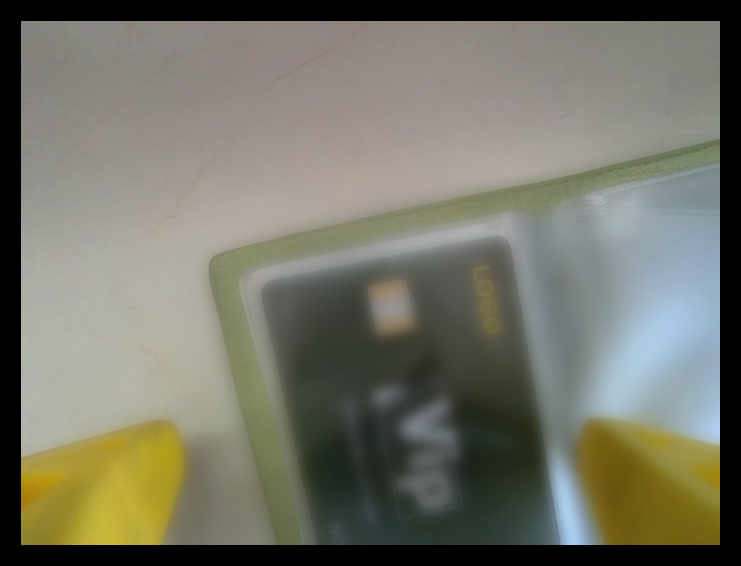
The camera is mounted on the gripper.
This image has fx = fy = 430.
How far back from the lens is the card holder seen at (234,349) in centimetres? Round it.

roughly 10 cm

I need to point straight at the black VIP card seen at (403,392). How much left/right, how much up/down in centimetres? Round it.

right by 1 cm, then up by 1 cm

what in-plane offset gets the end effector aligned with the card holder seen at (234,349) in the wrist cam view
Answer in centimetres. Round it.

left by 3 cm, then up by 1 cm

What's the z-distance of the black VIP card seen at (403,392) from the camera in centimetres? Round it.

roughly 9 cm

